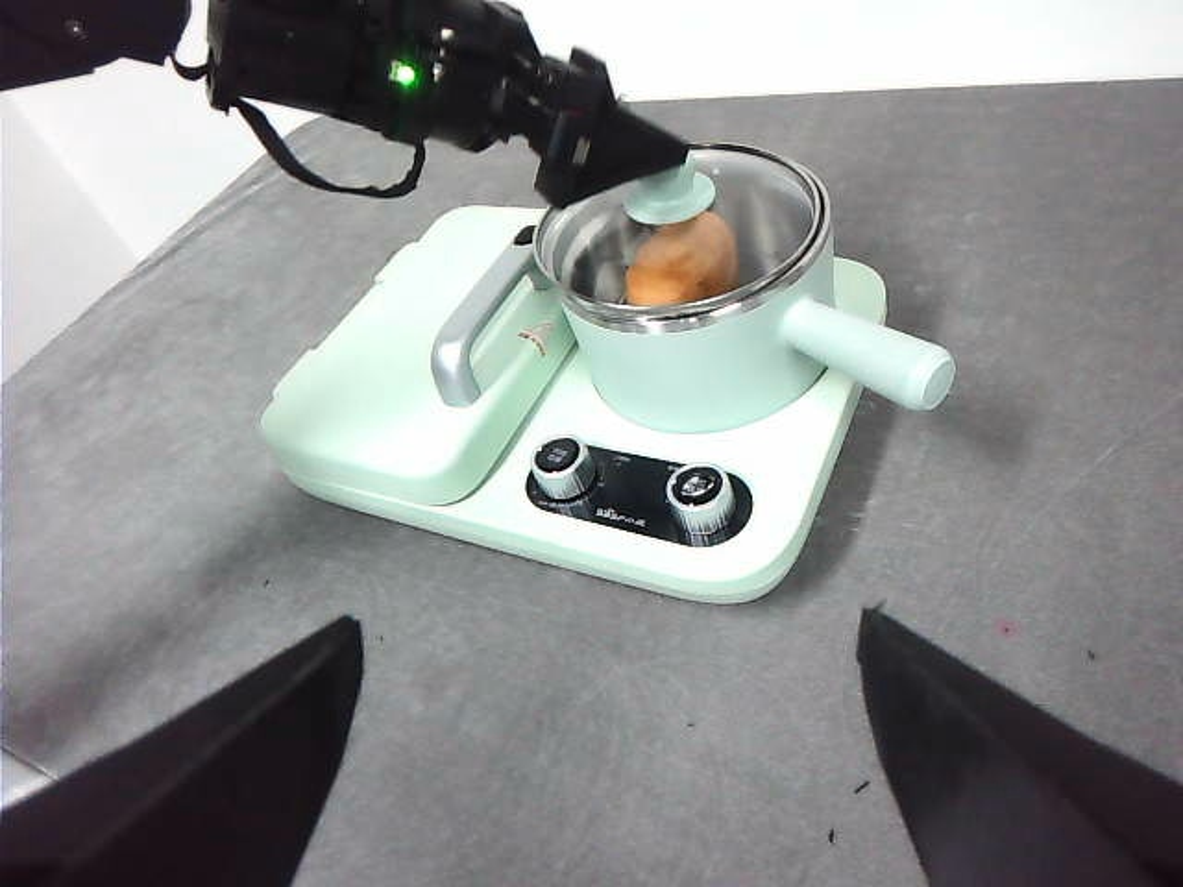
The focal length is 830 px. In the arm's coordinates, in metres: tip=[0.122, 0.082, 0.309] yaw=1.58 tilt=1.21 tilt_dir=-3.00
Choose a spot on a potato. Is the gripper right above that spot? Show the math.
Potato: pixel (682, 265)
Going straight down, the gripper lands: below the picture
Error right in the picture ≈ -0.003 m
Error up in the picture ≈ 0.321 m
Picture right, in the arm's axes = (cos(yaw), sin(yaw)) = (cos(1.58), sin(1.58)) = (-0.009, 1.000)
Picture up, in the arm's axes = (-sin(yaw), cos(yaw)) = (-1.000, -0.009)
Move = error right · picture right + error up · picture up = -0.003 · (-0.009, 1.000) + 0.321 · (-1.000, -0.009) = (-0.321, -0.006) m
Target = tip + move = (0.122, 0.082) + (-0.321, -0.006) = (-0.199, 0.076) m
Distance to move = √((-0.321)² + (-0.006)²) = 0.321 m
Lined up (within 0.02 m)? 0.321 ≥ 0.02, so no
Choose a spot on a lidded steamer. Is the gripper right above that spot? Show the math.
Lidded steamer: pixel (712, 353)
Going straight down, the gripper lands: below the picture
Error right in the picture ≈ 0.003 m
Error up in the picture ≈ 0.273 m
Picture right, in the arm's axes = (cos(yaw), sin(yaw)) = (cos(1.58), sin(1.58)) = (-0.009, 1.000)
Picture up, in the arm's axes = (-sin(yaw), cos(yaw)) = (-1.000, -0.009)
Move = error right · picture right + error up · picture up = 0.003 · (-0.009, 1.000) + 0.273 · (-1.000, -0.009) = (-0.273, 0.001) m
Target = tip + move = (0.122, 0.082) + (-0.273, 0.001) = (-0.151, 0.083) m
Distance to move = √((-0.273)² + 0.001²) = 0.273 m
Lined up (within 0.02 m)? 0.273 ≥ 0.02, so no
